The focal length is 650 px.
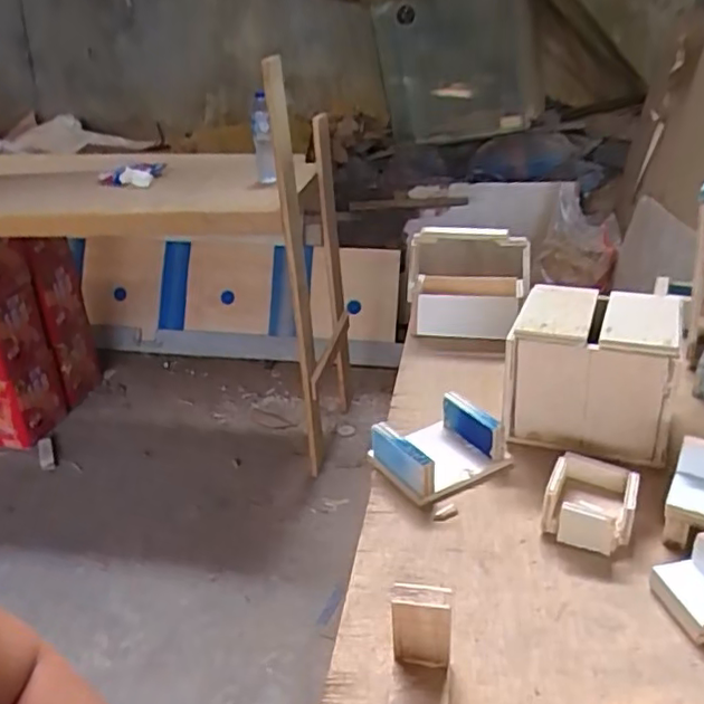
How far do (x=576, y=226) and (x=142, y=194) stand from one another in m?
1.44

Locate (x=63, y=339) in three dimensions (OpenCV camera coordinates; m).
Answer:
(-0.947, -0.042, 2.146)

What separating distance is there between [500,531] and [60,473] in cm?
173.6

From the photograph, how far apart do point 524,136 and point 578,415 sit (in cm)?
224.3

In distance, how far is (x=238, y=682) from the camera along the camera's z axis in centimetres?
133.2

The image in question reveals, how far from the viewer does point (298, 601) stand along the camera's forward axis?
1521mm

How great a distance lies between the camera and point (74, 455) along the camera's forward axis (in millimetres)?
2016

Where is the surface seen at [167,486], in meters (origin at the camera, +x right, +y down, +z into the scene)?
(-0.546, 0.398, 1.933)

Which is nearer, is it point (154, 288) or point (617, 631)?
point (617, 631)

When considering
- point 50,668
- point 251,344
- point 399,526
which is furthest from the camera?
point 251,344

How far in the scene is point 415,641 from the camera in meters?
0.45

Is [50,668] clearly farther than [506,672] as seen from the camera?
No

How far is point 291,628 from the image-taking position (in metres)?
1.46

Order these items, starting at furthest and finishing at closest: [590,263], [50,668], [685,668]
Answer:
[590,263] → [685,668] → [50,668]

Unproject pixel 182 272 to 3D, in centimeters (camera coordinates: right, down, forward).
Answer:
(-66.9, -31.6, 258.9)

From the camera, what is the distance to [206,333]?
2.48 meters

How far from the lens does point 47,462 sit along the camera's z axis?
200.1 cm

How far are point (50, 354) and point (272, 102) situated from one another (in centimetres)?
116.2

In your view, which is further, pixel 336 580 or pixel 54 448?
pixel 54 448

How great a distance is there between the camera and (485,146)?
8.745ft

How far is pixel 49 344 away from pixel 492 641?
6.313 feet

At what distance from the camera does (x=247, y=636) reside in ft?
4.75

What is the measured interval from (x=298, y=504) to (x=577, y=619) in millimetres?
1394
